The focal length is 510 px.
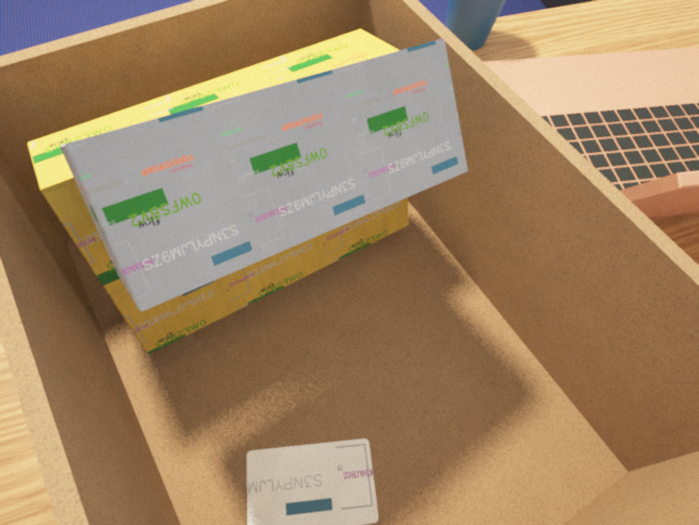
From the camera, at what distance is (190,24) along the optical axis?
343 millimetres

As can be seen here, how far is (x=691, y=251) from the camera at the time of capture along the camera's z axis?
47.2 centimetres

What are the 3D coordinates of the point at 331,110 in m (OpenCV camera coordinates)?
(-0.009, -0.072, 0.245)

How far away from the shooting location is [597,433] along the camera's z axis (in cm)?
37.8

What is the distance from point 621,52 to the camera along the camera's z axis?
1.945 feet

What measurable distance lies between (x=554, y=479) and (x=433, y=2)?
1.964 m

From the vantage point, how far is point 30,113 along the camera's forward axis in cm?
33.1

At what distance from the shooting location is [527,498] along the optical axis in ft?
1.159

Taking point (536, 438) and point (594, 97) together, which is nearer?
point (536, 438)

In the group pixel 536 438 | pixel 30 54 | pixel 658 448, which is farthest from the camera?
pixel 536 438

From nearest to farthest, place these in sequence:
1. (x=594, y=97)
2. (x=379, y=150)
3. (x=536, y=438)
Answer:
(x=379, y=150) < (x=536, y=438) < (x=594, y=97)

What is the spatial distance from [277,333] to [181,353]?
7.4 centimetres

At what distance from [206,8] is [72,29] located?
5.787ft

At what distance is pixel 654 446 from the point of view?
13.02 inches

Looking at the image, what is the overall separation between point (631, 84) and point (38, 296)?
59.9 cm

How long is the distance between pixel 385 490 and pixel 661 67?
552 mm

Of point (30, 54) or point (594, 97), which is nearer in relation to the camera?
point (30, 54)

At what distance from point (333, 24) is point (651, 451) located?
1.256 feet

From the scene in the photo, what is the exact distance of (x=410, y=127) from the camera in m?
0.270

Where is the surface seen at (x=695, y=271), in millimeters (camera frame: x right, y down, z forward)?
(172, 5, 255)

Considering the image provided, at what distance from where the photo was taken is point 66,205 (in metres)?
0.278

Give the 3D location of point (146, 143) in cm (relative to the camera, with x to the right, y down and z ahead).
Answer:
(-8.2, -4.8, 20.7)

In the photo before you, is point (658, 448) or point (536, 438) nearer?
point (658, 448)
